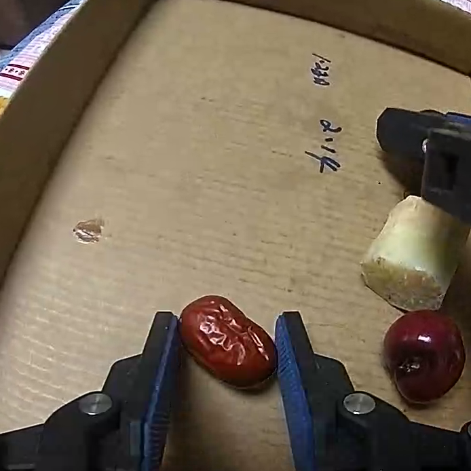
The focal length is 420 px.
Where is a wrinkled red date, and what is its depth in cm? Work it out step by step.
Position in the image: (226, 350)
Edges: (184, 308), (270, 380)
Apparent size = sqrt((270 - 184)**2 + (380 - 308)**2) = 112 px
Physical size ~ 3.2 cm
Depth = focal length * physical size / apparent size = 420 * 3.2 / 112 = 12.0 cm
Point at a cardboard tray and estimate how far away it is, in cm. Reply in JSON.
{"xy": [83, 96], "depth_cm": 16.8}
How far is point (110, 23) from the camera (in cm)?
17.6
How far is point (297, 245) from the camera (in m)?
0.147
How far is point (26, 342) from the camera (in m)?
0.123
